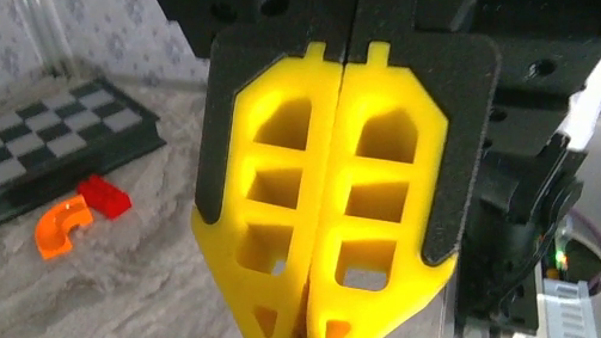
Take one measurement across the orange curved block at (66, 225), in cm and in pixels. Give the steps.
Actual span ~ 6.5 cm
Edges: (36, 241), (91, 213)
Span in pixels = sqrt((91 - 36)**2 + (241 - 213)**2) = 62 px
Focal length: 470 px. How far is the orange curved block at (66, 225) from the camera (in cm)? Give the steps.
Depth = focal length * actual span / span in pixels = 470 * 6.5 / 62 = 49.3 cm
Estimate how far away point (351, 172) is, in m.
0.086
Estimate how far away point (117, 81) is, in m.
0.819
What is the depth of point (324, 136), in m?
0.086
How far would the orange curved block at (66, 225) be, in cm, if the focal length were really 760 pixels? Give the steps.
Depth = focal length * actual span / span in pixels = 760 * 6.5 / 62 = 79.7 cm
